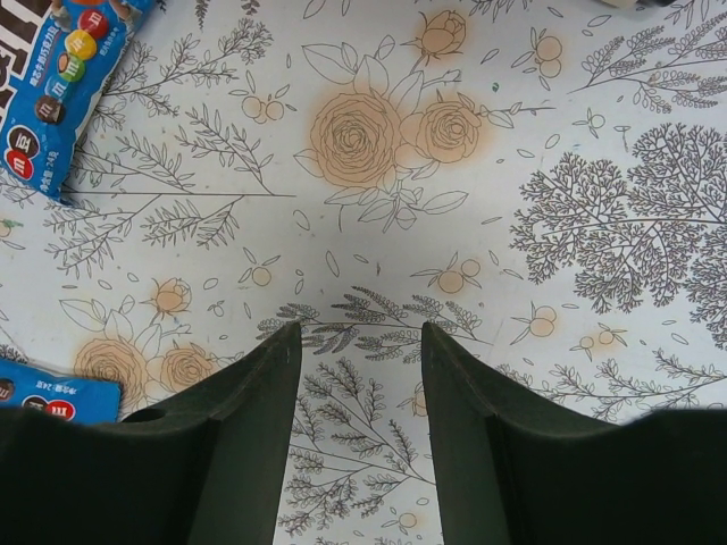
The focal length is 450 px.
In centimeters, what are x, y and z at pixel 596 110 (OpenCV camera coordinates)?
(9.9, -7.1, 18.8)

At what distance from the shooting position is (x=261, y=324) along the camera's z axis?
8.56 inches

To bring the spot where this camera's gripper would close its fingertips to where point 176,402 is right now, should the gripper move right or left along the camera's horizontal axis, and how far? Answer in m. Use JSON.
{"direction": "left", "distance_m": 0.034}

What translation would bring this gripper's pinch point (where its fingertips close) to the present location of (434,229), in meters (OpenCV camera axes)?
(0.033, -0.041, 0.053)

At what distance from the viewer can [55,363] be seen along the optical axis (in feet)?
0.756

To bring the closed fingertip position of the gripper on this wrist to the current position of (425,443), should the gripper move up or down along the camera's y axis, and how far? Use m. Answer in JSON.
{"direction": "down", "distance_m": 0.064}

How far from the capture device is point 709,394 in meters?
0.208

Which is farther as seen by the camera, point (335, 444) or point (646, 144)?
point (335, 444)

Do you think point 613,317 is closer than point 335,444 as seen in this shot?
Yes

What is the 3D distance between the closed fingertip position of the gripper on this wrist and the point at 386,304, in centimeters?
6.3

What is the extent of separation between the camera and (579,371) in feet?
0.690

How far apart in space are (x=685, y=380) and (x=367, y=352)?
0.150m

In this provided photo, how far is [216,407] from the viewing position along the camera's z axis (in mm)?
80

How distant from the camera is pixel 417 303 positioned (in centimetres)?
21.0

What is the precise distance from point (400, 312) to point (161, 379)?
127 mm

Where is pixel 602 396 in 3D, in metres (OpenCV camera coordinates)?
(0.114, 0.057, 0.212)

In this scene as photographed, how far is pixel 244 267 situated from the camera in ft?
0.698

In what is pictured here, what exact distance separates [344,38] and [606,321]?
0.173 meters

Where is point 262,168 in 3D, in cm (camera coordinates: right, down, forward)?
(-4.6, -5.0, 20.3)

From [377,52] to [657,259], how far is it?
0.153 metres

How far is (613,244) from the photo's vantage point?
0.649ft

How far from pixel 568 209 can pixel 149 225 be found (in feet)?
0.636

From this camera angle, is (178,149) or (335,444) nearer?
(178,149)

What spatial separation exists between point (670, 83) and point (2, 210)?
310 millimetres

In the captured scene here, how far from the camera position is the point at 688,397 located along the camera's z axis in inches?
8.22
